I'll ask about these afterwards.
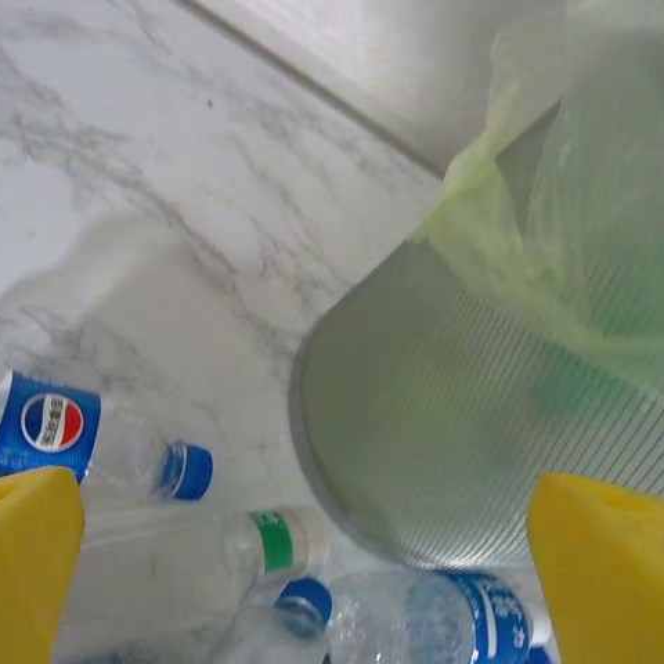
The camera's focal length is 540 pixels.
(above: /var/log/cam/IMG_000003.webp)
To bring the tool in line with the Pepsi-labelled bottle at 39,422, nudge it left.
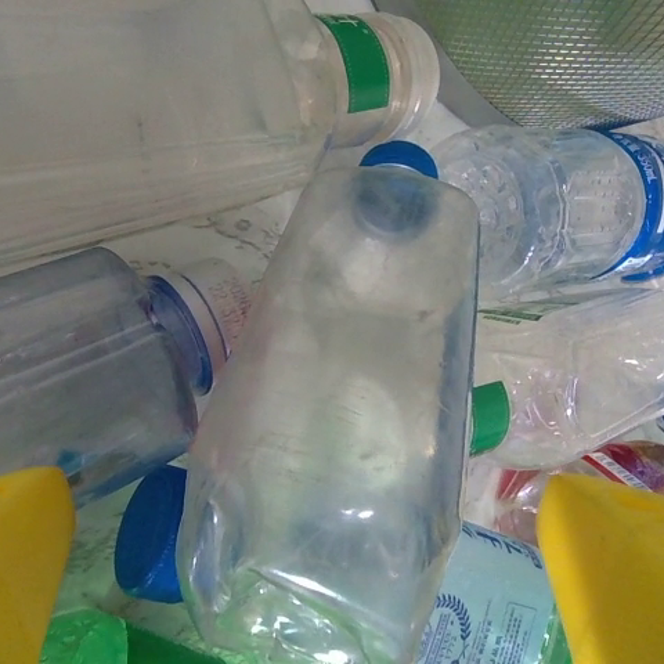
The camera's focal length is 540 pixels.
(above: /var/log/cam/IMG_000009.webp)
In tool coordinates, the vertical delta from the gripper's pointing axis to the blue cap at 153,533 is 34 mm down.
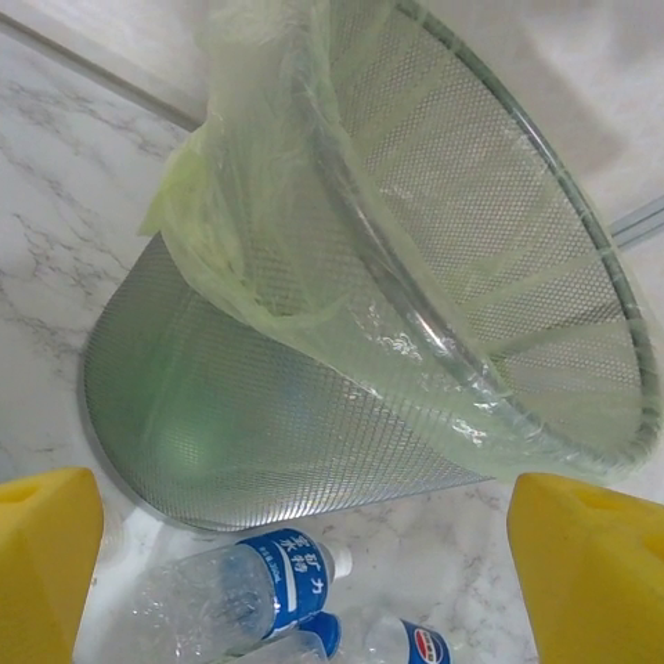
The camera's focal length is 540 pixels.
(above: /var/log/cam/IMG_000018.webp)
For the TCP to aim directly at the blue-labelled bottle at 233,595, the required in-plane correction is 45 mm to the left and 236 mm down.
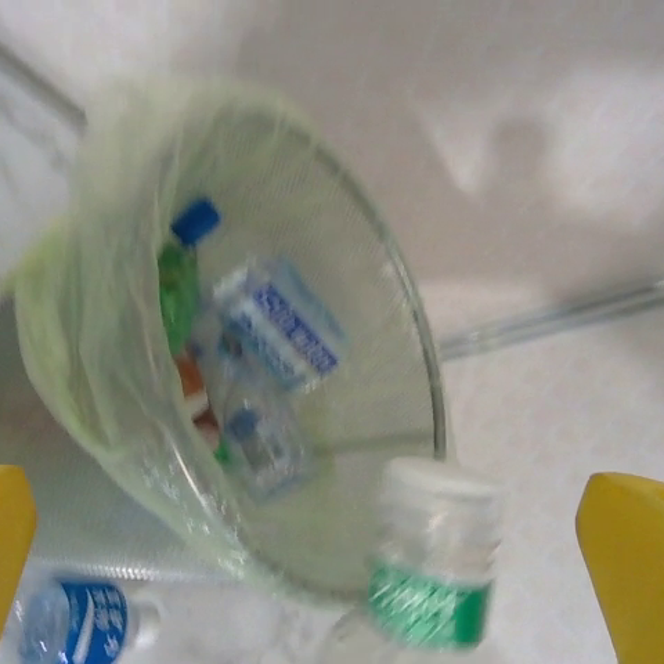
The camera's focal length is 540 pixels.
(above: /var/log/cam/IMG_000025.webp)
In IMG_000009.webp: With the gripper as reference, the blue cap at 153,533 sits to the left.
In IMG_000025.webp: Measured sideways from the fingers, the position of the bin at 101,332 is 75 mm to the left.
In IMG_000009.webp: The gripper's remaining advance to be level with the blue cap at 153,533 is 20 mm.
